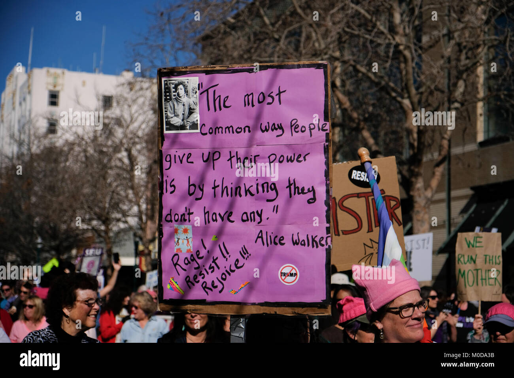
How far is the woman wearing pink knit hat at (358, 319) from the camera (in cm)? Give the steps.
Endpoints: (346, 296), (361, 342)
Actual span ~ 32.0 cm
Span in pixels = sqrt((361 - 346)**2 + (342 - 296)**2) = 48 px
Focal length ~ 640 px
Distance from the camera = focal length * actual span / span in pixels = 640 * 32.0 / 48 = 426.7 cm
